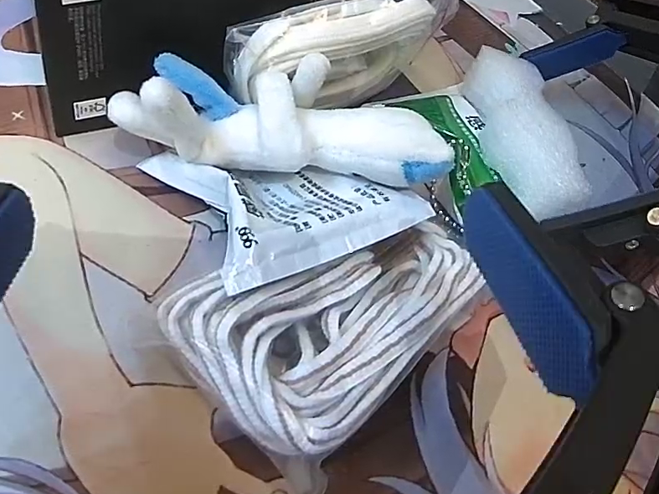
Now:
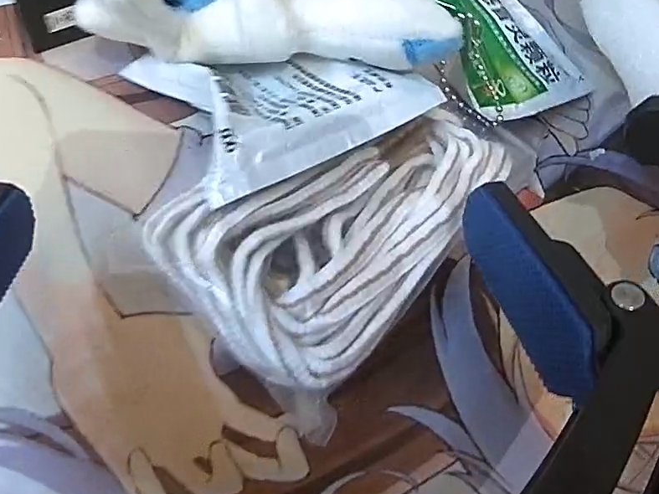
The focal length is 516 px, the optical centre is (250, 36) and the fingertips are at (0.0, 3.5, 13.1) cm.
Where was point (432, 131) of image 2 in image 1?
[420, 241]
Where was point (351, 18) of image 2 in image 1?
[359, 140]
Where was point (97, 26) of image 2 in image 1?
[127, 122]
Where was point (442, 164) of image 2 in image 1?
[428, 270]
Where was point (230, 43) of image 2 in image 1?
[250, 153]
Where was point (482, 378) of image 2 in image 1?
[455, 455]
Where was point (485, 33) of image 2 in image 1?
[472, 157]
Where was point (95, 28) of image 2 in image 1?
[124, 123]
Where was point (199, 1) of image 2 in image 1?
[223, 111]
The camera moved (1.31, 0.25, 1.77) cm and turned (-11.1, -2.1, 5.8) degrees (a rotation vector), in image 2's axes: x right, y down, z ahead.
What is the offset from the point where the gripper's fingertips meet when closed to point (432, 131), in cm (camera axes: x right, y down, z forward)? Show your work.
In image 1: (420, 241)
Lens distortion: too large to triangulate
Estimated depth ≈ 13.8 cm
Right of the camera ≈ 5.2 cm
Down from the camera ≈ 2.7 cm
From the fingertips = (right, down, depth) - fingertips = (5.2, 2.7, 13.8) - (0.0, 3.5, 13.1) = (5.2, -0.8, 0.7) cm
Would closing now pinch that exact spot? no
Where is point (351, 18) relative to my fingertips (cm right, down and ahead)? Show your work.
In image 1: (359, 140)
Lens distortion: small
With the camera's turn undone = (359, 140) rotated by (11.1, 2.1, -5.8) degrees = (382, 27)
Disparity in x = 382 - 351 = 31 px
Pixels from centre = 382 - 250 = 132 px
Depth = (focal length × move right - pixels from centre × move ahead) / disparity = (516 × 1.31 - 132 × 1.77) / 31 = (675.96 - 233.64) / 31 = 442.32 / 31 = 14.3 cm
Right of the camera = (x - centre x) × depth / focal length = (351 - 250) × 14.3 / 516 = 2.8 cm
Down from the camera = (y - centre y) × depth / focal length = (18 - 36) × 14.3 / 516 = -0.5 cm
From the fingertips = (right, down, depth) - fingertips = (2.8, -0.5, 14.3) - (0.0, 3.5, 13.1) = (2.8, -4.0, 1.2) cm
Would closing now pinch that exact spot? no
